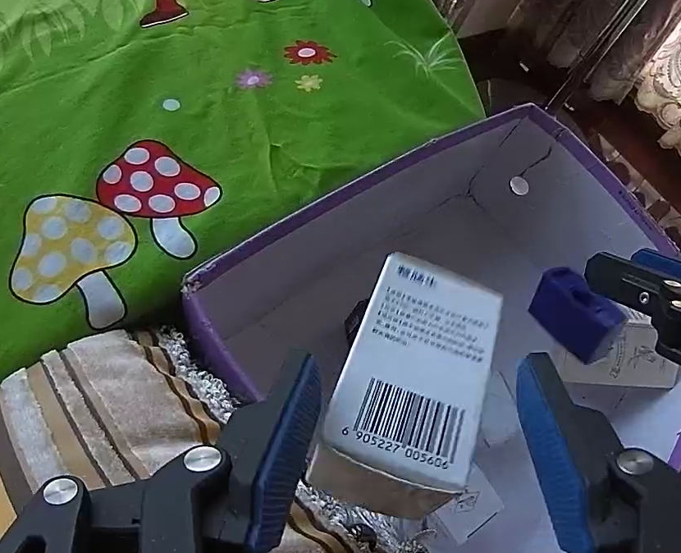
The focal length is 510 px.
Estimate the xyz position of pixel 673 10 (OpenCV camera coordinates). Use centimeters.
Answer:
(98.2, -79.5, 112.1)

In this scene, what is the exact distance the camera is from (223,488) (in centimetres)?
7.9

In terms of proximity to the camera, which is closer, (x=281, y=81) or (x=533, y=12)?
(x=281, y=81)

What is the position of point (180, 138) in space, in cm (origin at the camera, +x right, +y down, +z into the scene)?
(-8.8, -7.2, 25.8)

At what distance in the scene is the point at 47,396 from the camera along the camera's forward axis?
0.150m

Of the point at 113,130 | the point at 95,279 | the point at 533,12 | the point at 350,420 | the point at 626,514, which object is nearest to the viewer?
the point at 626,514

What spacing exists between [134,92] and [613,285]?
10.66 inches

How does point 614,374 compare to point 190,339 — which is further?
point 614,374

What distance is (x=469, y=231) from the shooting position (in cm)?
42.5

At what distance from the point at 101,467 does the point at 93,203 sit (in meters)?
0.139

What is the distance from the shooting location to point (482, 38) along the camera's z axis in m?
1.468

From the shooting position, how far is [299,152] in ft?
0.905

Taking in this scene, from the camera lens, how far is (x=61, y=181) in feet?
0.736

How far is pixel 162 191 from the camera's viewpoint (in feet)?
0.789

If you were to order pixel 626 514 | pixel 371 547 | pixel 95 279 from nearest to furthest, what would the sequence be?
1. pixel 626 514
2. pixel 371 547
3. pixel 95 279

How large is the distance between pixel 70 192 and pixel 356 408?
0.193 meters

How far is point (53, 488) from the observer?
0.074 m

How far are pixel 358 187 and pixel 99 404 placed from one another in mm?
175

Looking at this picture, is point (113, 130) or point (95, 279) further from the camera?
point (113, 130)

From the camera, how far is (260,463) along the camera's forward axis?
8.3 cm

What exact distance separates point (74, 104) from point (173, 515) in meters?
0.254

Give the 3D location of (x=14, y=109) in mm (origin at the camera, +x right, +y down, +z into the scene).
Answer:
(-189, -87, 233)

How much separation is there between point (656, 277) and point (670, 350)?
46mm
